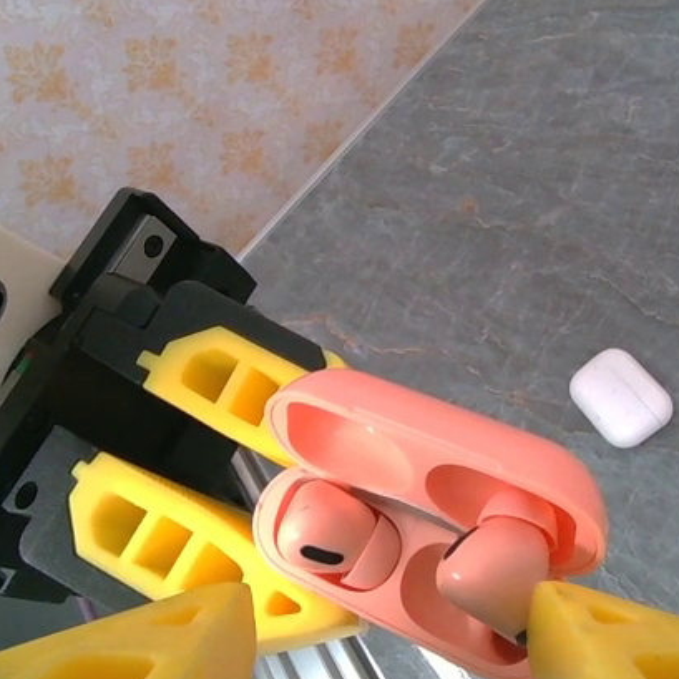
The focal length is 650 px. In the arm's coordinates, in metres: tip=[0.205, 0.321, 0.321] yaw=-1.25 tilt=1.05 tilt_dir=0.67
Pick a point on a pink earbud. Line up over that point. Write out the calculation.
Pink earbud: pixel (329, 533)
Where the gripper would land: (459, 626)
Offset right in the image: about -0.014 m
Offset up in the image: about 0.014 m
Image right, in the arm's axes = (cos(yaw), sin(yaw)) = (cos(-1.25), sin(-1.25)) = (0.315, -0.949)
Image up, in the arm's axes = (-sin(yaw), cos(yaw)) = (0.949, 0.315)
Move = offset right * image right + offset up * image up = -0.014 * (0.315, -0.949) + 0.014 * (0.949, 0.315) = (0.009, 0.018) m
Target = tip + move = (0.205, 0.321) + (0.009, 0.018) = (0.214, 0.339) m
Distance to move = sqrt(0.009^2 + 0.018^2) = 0.02012 m
Already lined up (within 0.02 m)? 0.02012 >= 0.02, so no
